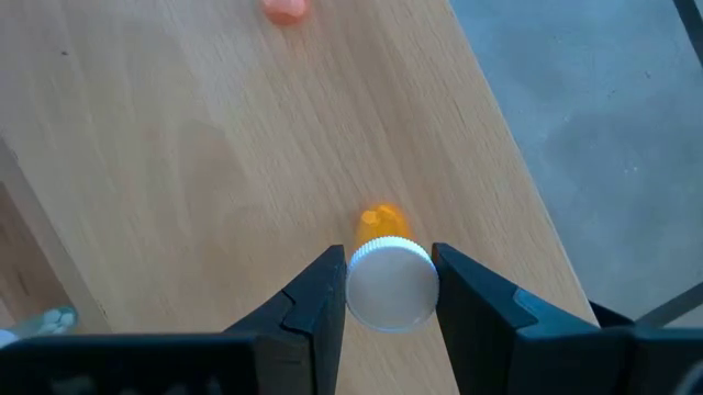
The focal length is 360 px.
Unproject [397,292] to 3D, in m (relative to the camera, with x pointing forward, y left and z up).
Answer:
(0.096, -0.010, -0.025)

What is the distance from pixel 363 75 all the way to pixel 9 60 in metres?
0.144

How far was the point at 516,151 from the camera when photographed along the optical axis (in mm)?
163

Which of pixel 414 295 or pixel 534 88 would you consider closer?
pixel 414 295

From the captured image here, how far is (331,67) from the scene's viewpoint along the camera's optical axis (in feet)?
0.506

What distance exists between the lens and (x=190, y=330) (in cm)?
15.2

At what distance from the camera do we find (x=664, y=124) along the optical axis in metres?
1.228

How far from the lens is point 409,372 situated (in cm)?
16.0

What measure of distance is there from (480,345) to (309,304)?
0.118 ft

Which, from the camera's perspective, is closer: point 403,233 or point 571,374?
point 571,374

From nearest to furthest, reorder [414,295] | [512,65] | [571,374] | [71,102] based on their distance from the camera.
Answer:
[571,374], [414,295], [71,102], [512,65]

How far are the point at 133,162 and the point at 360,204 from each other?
0.319 ft

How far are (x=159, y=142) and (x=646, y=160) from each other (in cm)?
153.3

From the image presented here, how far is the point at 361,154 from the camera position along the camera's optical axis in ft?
0.512

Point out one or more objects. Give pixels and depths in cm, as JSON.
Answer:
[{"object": "white cap", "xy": [392, 284], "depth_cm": 9.5}]

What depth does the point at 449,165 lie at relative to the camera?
160 mm

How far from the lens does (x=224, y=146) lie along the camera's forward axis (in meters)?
0.151

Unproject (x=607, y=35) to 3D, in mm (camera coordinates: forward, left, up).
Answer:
(1203, -853, 555)
